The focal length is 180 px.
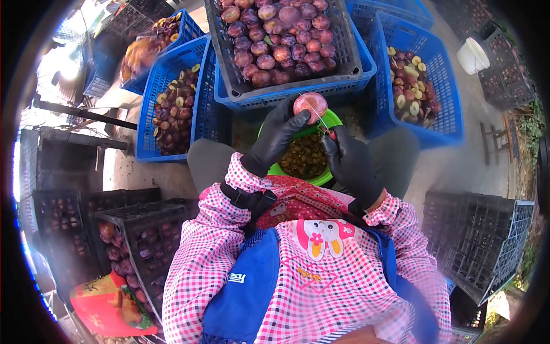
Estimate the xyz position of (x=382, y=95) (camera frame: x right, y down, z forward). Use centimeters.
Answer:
(34.0, -27.9, 48.4)

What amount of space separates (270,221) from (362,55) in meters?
0.577

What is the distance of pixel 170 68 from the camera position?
65.4cm

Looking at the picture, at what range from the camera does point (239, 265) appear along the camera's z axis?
0.768ft

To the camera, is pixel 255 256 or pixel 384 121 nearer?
pixel 255 256

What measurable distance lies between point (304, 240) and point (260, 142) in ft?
0.604

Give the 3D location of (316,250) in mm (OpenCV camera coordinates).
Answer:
(55, 121, 266)

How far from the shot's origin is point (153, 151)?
2.187ft

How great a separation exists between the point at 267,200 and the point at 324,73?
43.4 cm

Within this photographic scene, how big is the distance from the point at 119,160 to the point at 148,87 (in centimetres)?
82.9

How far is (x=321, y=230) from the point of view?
29.1cm

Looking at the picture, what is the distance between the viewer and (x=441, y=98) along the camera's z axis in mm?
470

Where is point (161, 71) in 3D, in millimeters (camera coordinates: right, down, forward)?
(-623, -539, 621)

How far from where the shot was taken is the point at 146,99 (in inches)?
22.79

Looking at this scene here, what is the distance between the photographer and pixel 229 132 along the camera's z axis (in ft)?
2.555

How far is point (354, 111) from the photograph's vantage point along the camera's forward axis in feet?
2.311

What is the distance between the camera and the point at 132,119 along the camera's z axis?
93.9 centimetres

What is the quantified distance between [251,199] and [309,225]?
0.418ft

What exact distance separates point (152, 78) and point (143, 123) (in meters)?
0.238
